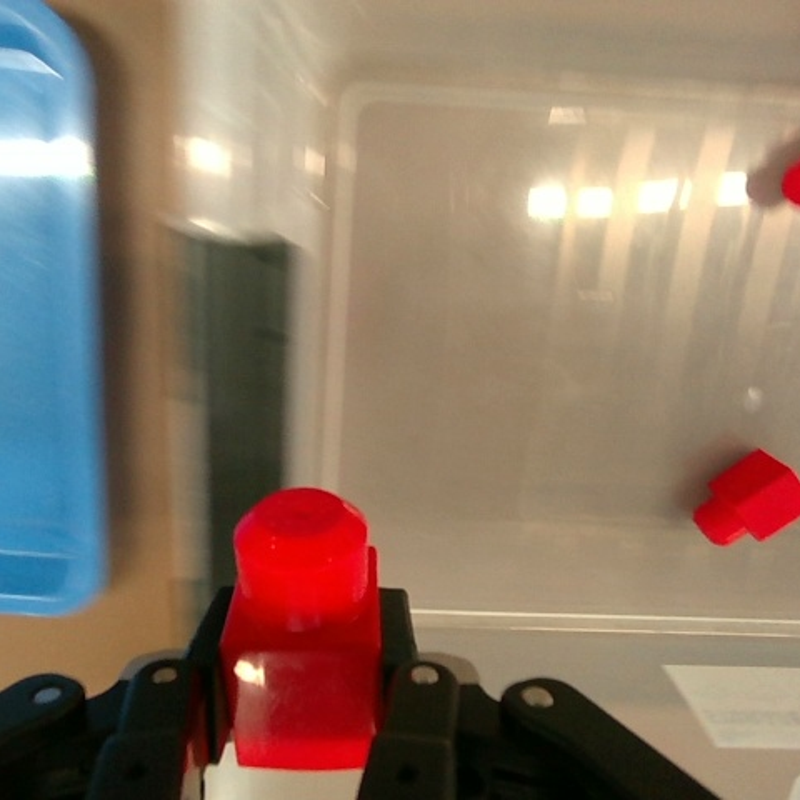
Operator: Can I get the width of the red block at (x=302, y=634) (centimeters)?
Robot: 3 cm
